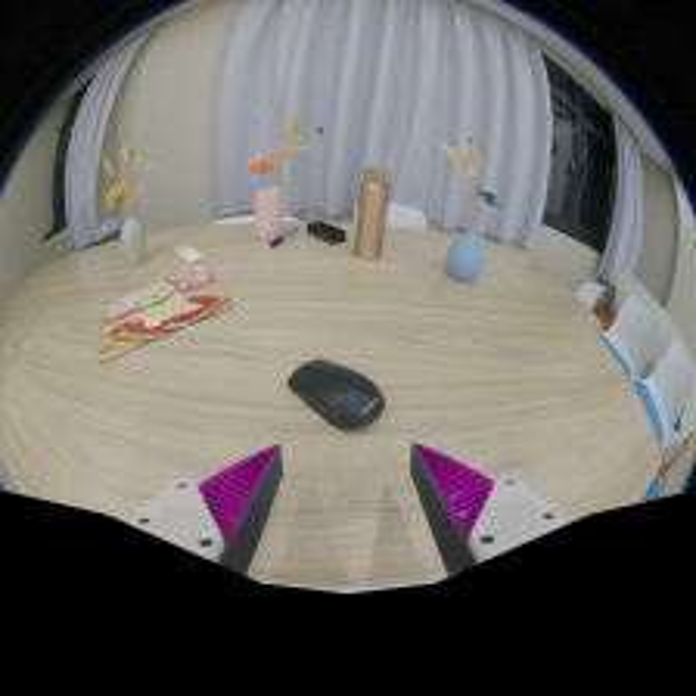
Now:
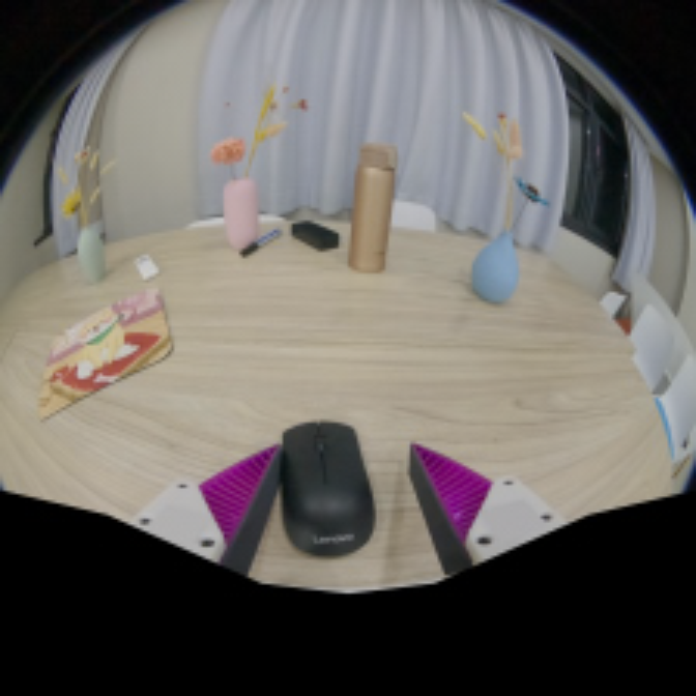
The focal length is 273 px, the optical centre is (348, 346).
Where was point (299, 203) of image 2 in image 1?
[307, 205]
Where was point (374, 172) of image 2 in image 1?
[373, 187]
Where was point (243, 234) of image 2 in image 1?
[271, 230]
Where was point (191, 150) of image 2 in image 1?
[208, 155]
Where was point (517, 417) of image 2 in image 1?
[473, 348]
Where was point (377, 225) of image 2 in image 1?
[375, 225]
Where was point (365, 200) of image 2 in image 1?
[366, 207]
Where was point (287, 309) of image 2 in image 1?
[313, 281]
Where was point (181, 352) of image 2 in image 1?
[241, 306]
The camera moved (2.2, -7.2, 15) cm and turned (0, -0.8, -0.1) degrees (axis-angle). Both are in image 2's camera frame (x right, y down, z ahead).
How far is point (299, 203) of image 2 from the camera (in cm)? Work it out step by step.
Match in image 1: (307, 205)
Lens distortion: too large to triangulate
Depth by eye ≈ 98.8 cm
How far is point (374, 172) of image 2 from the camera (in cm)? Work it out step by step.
Match in image 1: (373, 187)
Lens distortion: too large to triangulate
Depth by eye ≈ 33.8 cm
